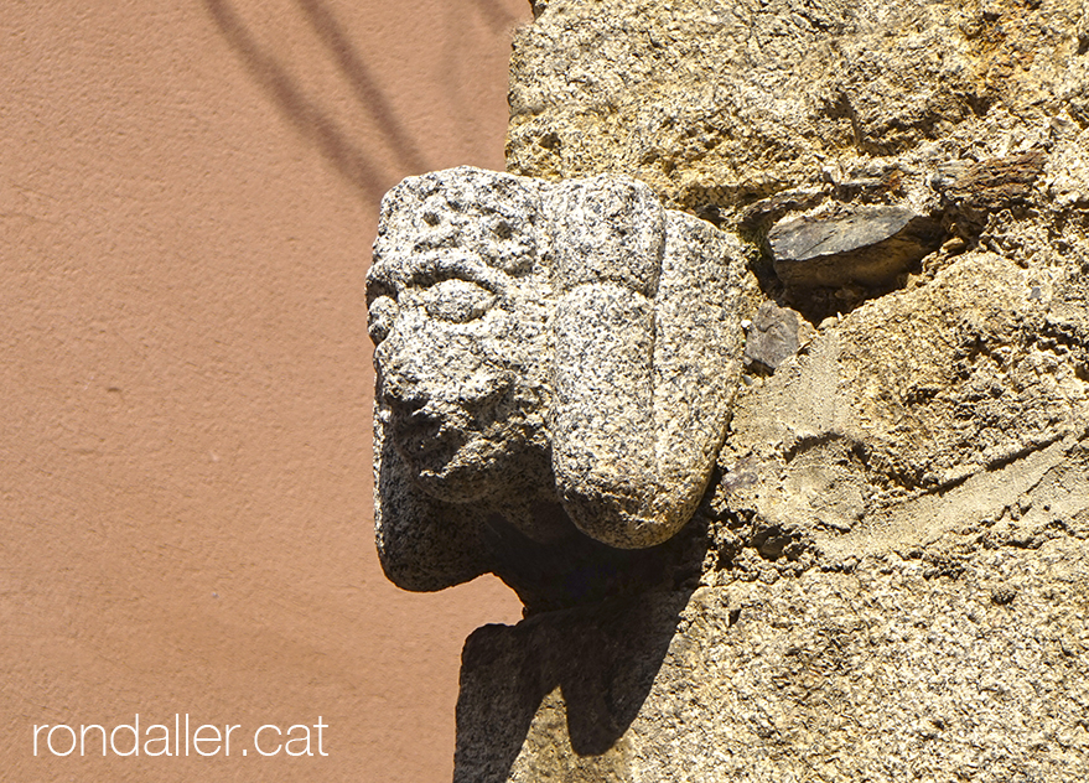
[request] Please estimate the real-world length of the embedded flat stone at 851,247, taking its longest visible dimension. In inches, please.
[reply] Maybe 4.8 in.
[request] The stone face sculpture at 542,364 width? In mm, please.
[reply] Roughly 262 mm.
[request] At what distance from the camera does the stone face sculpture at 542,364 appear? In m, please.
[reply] Depth: 1.249 m.
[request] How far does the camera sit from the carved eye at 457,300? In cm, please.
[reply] About 124.8 cm.
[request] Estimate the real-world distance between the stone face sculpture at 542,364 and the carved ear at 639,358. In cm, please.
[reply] Looks like 6.5 cm.
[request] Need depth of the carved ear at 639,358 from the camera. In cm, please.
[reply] Depth: 124.8 cm.
